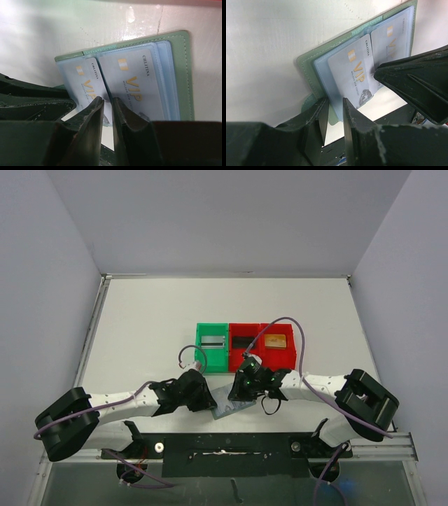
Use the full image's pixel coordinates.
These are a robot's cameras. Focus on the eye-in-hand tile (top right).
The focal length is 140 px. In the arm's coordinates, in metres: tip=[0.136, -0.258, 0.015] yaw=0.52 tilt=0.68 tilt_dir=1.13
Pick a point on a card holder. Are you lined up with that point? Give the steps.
Card holder: pixel (307, 66)
Spot straight below the gripper: (334, 99)
Offset right in the picture ≈ -0.023 m
Offset up in the picture ≈ 0.042 m
Picture right, in the arm's axes = (cos(yaw), sin(yaw)) = (cos(0.52), sin(0.52)) = (0.868, 0.497)
Picture up, in the arm's axes = (-sin(yaw), cos(yaw)) = (-0.497, 0.868)
Move = offset right · picture right + offset up · picture up = -0.023 · (0.868, 0.497) + 0.042 · (-0.497, 0.868) = (-0.041, 0.025) m
Goal = tip + move = (0.136, -0.258) + (-0.041, 0.025) = (0.095, -0.233) m
Length of the move = √((-0.041)² + 0.025²) = 0.048 m
Lined up (within 0.02 m)? 0.048 ≥ 0.02, so no
